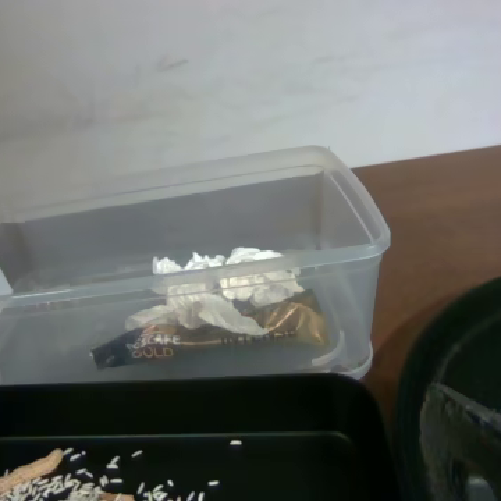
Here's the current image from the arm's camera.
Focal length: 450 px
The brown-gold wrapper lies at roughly 11.9in from the camera.
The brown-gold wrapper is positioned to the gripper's right.
